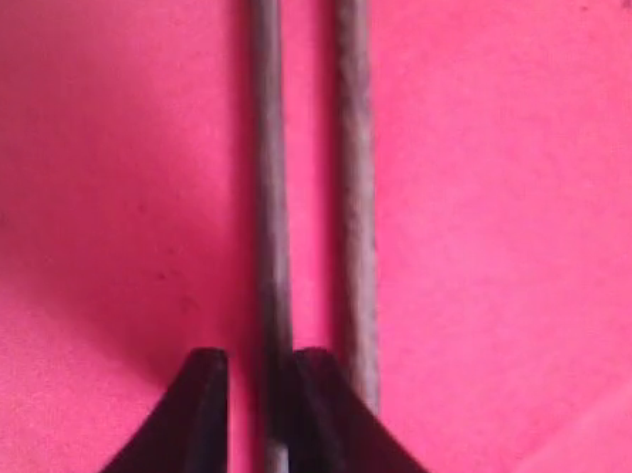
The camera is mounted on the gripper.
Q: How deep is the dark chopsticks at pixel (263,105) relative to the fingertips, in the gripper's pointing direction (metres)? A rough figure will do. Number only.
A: 0.03
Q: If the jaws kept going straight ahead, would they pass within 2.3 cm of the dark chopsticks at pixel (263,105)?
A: No
